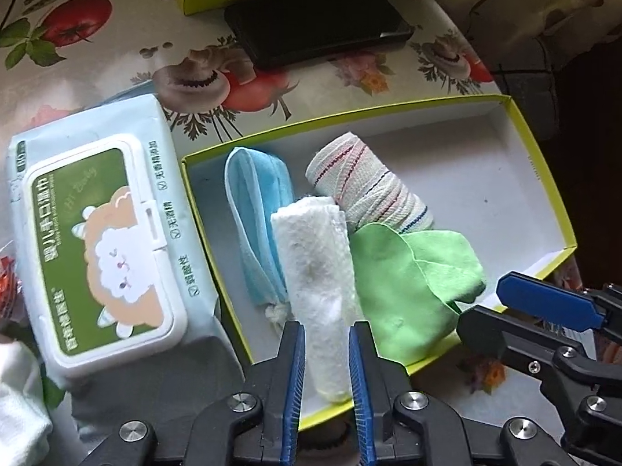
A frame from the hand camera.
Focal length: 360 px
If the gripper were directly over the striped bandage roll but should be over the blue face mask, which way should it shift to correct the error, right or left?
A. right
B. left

B. left

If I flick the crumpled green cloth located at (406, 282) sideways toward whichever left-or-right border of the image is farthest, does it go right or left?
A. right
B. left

B. left

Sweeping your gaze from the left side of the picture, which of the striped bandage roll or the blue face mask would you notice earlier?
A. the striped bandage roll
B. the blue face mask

B. the blue face mask

